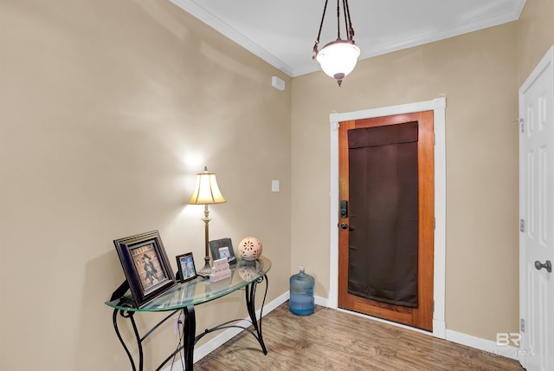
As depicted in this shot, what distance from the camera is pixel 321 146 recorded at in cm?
307

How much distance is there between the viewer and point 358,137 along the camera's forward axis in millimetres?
2842

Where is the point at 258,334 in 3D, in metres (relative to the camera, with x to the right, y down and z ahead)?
(-0.15, 1.17, 2.19)

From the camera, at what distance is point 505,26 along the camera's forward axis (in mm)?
2203

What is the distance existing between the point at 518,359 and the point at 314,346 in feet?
5.06

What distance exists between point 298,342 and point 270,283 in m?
0.70

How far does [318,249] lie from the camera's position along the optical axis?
3084mm

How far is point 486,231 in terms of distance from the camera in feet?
7.43

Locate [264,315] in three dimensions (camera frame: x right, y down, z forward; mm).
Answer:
(-128, 1333, 2842)

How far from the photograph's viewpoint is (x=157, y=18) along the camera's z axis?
1868 millimetres

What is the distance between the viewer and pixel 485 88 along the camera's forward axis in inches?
89.3

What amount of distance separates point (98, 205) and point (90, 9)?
42.3 inches

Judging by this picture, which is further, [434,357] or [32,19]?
[434,357]

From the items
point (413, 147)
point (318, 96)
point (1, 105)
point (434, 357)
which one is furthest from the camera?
point (318, 96)

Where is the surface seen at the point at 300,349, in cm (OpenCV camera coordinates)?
(19, 134, 227)

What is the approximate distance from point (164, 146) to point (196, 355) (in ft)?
5.15

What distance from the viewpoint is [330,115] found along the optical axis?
3.00 m

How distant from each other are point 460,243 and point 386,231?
1.95 feet

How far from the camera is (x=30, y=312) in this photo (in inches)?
51.2

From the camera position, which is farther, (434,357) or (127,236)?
(434,357)

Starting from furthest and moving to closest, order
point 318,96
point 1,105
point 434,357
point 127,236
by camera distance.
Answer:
point 318,96 > point 434,357 > point 127,236 > point 1,105

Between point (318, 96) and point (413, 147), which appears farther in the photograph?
point (318, 96)

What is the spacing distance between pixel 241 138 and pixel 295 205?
1094mm
